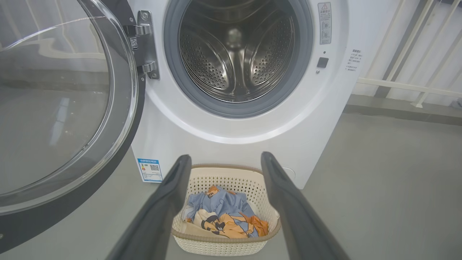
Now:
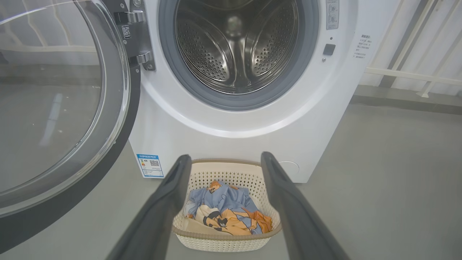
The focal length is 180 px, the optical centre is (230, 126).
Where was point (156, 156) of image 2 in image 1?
[157, 161]
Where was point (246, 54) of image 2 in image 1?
[245, 64]
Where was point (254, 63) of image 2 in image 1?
[252, 72]
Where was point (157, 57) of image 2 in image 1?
[162, 67]
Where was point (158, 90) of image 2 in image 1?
[161, 97]
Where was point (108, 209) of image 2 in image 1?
[107, 213]
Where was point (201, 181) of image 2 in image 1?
[200, 186]
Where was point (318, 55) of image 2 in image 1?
[312, 67]
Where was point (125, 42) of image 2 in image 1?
[133, 52]
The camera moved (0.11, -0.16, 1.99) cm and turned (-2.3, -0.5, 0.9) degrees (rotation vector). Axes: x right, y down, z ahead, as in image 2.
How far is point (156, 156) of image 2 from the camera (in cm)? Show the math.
Same point in image 1: (157, 161)
Lens distortion: small
With the camera's turn undone = (157, 161) rotated by (2.3, 0.5, -0.9) degrees = (160, 155)
Parallax in x = 160 − 156 = 4 px, too small to triangulate
Depth ≈ 52.3 cm
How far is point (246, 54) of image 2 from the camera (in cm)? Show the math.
Same point in image 1: (245, 64)
Lens distortion: small
With the camera's turn undone = (245, 64) rotated by (2.3, 0.5, -0.9) degrees = (246, 56)
Parallax in y = 56 − 54 = 2 px, too small to triangulate
Depth ≈ 42.6 cm
